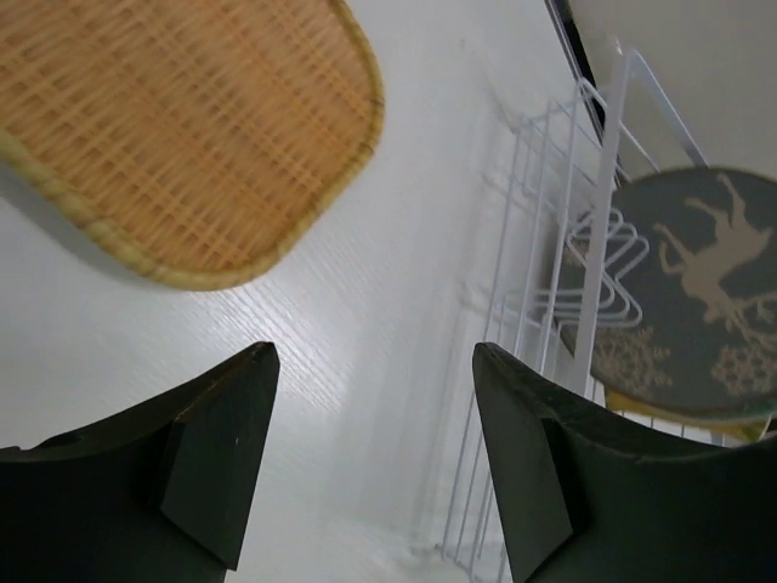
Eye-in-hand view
Input: Does hugging the left side of the frame give less or more clearance from the dish rack at (565, 173) than hugging the right side?
Output: more
Input: Could the gripper sweep through the whole right half of the photo and hit the part of the woven yellow plate at (192, 130)?
Output: no
